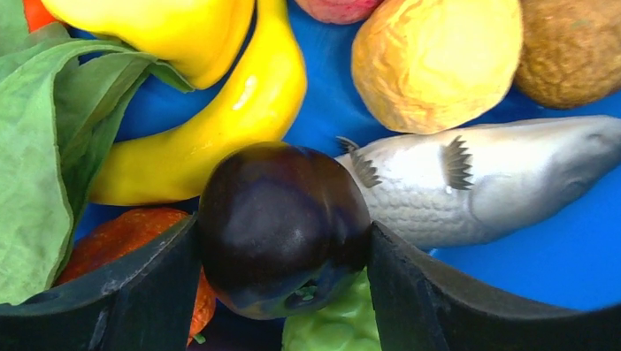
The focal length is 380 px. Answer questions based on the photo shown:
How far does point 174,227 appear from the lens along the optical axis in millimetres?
127

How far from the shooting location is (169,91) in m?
0.184

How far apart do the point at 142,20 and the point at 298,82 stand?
0.213 ft

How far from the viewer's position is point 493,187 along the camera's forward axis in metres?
0.144

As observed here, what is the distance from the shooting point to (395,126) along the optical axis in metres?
0.149

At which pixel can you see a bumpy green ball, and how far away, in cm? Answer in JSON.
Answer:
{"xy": [333, 344], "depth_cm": 14.9}

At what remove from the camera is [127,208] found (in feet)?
0.603

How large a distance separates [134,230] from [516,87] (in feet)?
0.559

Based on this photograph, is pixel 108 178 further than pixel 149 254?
Yes

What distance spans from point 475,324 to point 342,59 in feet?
0.454

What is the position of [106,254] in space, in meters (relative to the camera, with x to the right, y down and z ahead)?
(-0.084, 0.032, 0.151)

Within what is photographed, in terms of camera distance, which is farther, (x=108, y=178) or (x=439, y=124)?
(x=108, y=178)

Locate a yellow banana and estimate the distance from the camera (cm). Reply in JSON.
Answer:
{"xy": [223, 132], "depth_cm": 15.6}

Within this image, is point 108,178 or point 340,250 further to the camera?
point 108,178

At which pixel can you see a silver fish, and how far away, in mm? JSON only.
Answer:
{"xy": [487, 179], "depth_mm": 143}

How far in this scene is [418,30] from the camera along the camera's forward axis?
118mm

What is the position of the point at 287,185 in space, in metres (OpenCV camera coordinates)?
(-0.007, 0.003, 0.119)

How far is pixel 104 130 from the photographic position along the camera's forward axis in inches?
5.85

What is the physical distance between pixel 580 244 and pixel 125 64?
16.8 centimetres

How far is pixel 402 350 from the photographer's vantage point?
9.9 centimetres
